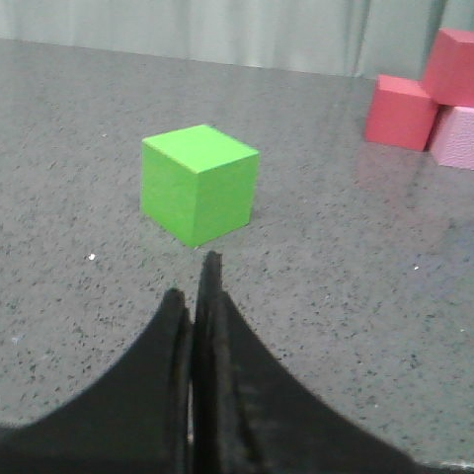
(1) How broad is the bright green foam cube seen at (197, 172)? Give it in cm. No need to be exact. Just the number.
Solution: 8
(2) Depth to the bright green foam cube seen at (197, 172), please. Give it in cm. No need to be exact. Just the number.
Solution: 31
